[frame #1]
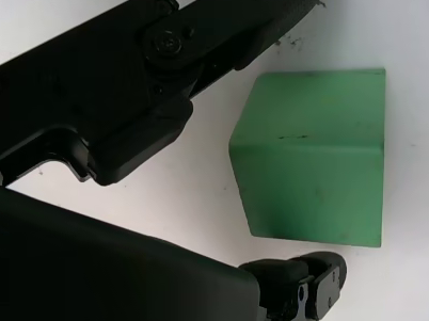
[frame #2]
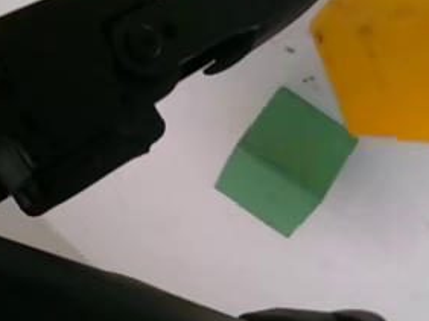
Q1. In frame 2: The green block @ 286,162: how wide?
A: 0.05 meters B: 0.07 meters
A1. A

